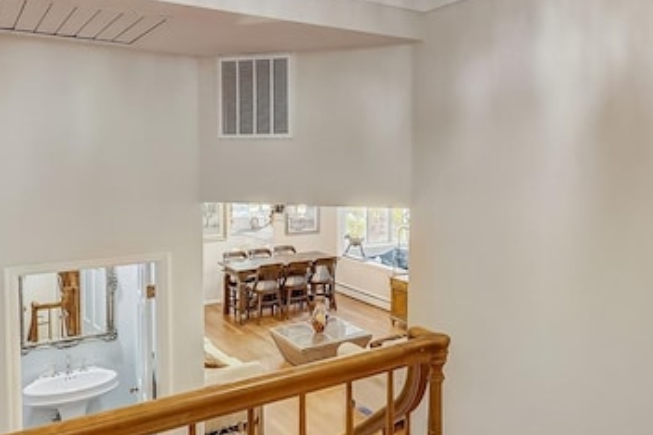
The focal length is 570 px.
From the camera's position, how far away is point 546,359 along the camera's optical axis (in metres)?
2.52

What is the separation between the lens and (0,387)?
3.54 metres

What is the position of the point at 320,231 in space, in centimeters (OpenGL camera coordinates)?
(-4, -23, -1019)

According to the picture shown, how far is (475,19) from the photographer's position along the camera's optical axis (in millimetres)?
2765

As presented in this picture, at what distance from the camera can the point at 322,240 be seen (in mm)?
10234

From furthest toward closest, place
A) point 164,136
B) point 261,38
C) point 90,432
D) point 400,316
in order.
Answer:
1. point 400,316
2. point 164,136
3. point 261,38
4. point 90,432

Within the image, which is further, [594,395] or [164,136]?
[164,136]

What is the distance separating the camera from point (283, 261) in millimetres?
8825

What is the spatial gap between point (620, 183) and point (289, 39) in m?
1.98

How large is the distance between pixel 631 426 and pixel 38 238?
10.6 feet

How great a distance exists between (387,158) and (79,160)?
182cm

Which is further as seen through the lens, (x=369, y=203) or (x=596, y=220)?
(x=369, y=203)

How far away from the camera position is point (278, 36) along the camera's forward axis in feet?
10.4

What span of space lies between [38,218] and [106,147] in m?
0.54

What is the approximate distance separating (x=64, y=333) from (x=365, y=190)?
408 centimetres

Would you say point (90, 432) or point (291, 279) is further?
point (291, 279)

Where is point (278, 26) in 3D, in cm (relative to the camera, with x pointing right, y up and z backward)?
(-23, 97, -293)

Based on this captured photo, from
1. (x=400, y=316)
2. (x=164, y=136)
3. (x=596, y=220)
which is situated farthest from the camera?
(x=400, y=316)

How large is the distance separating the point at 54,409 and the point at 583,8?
203 inches

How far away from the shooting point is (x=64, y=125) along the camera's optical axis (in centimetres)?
361

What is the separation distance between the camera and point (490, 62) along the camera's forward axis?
2.70m

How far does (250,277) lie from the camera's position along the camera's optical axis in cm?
873

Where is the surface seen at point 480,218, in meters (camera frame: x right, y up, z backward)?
(0.80, 0.00, -2.86)
